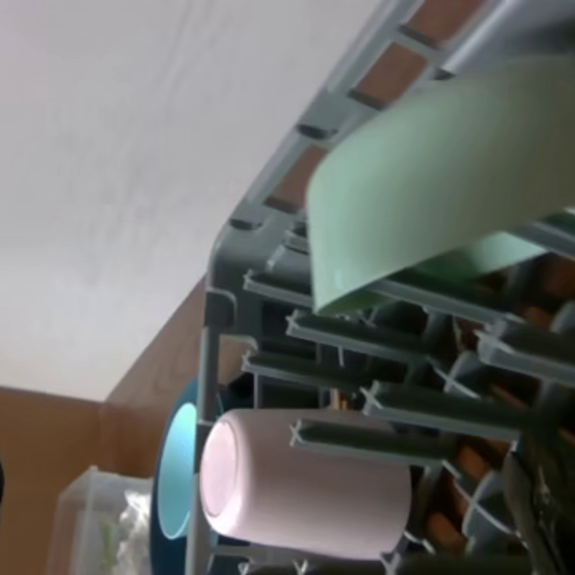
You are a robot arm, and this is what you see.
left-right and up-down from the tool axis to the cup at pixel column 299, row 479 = 2.3 cm right, 9.8 cm down
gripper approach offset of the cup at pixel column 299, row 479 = 9.7 cm
